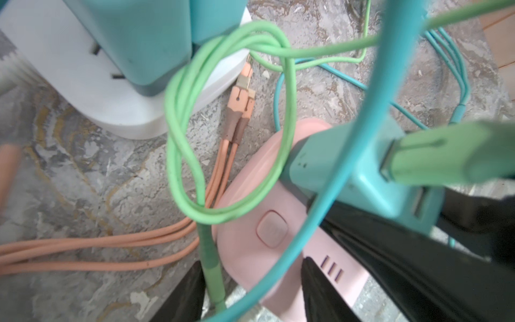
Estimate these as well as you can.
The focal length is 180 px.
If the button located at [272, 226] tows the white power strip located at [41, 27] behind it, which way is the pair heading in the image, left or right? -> Right
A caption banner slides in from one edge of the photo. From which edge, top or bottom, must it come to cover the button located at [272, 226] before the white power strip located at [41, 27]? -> Bottom
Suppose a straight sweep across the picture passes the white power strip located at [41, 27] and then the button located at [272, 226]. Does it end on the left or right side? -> Right
